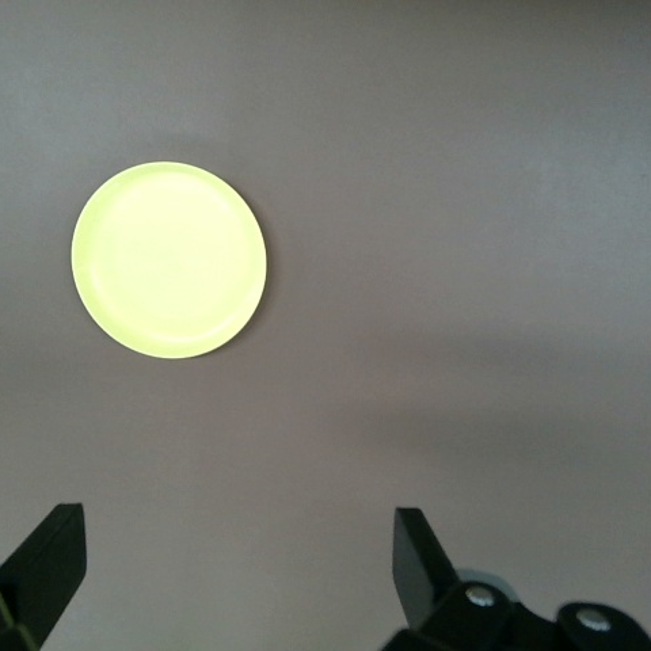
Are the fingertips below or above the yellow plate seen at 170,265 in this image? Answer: In the image, the fingertips are below the yellow plate seen at 170,265.
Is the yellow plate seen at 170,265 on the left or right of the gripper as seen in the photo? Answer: Left, judging by the image.
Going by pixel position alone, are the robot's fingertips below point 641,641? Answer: No.
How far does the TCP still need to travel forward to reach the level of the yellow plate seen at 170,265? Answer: Looks like 360 mm.
